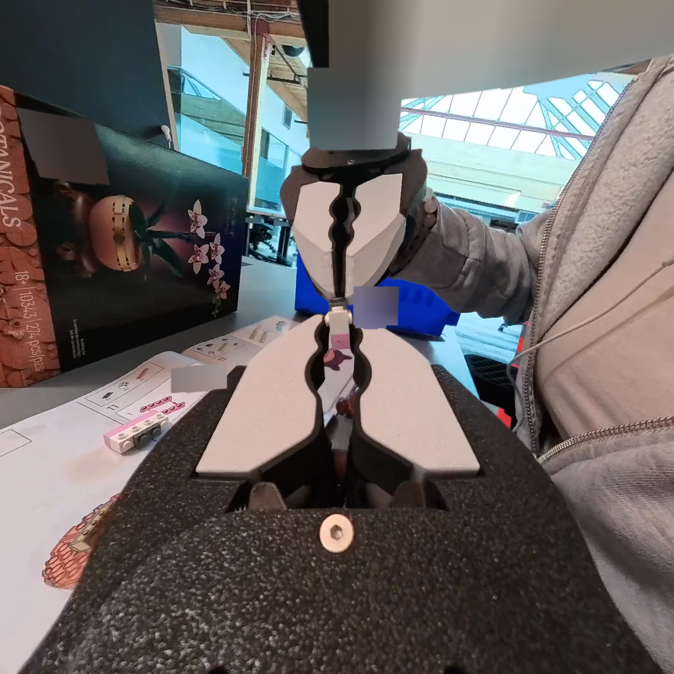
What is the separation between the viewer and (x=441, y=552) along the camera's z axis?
1.85 inches

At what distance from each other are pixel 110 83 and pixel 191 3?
17.115ft

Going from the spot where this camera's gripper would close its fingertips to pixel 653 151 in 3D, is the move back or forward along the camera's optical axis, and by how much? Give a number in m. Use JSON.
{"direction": "forward", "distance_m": 0.030}

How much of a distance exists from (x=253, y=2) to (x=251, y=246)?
2.76m

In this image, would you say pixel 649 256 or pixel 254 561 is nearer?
pixel 254 561

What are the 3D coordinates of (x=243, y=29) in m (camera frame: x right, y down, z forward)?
(-1.150, -3.776, 3.475)

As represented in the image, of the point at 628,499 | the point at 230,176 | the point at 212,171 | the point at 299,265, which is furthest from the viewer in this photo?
the point at 299,265

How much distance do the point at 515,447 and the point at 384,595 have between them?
45 mm

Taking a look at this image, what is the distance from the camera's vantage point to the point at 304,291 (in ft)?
1.56

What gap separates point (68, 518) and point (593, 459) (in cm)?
25.6

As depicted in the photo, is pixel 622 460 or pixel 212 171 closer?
pixel 622 460

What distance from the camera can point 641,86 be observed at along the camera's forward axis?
19.1cm

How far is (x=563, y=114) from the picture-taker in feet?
14.62

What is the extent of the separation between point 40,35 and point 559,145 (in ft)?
21.34

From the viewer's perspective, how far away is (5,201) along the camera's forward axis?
173 millimetres

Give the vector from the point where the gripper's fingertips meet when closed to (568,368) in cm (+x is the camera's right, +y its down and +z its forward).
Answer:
(14.9, 2.9, 3.7)

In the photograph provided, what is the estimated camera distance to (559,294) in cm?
21.3

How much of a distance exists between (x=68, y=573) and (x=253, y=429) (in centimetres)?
12.8

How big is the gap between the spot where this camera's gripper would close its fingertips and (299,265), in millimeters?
334

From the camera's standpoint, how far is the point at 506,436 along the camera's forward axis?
7.1cm

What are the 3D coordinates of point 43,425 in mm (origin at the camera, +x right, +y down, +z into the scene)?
(-191, 58, 183)

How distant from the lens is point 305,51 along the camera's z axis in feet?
13.30

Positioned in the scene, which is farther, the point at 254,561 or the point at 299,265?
the point at 299,265

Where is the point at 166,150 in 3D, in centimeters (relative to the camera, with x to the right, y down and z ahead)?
(-15.5, -17.0, 25.7)

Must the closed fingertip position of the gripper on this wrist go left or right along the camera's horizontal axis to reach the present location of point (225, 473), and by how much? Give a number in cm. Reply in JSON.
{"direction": "left", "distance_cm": 2.5}

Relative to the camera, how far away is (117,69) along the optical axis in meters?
0.33

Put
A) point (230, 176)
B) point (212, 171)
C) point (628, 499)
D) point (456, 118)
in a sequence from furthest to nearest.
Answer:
point (456, 118) > point (230, 176) > point (212, 171) > point (628, 499)
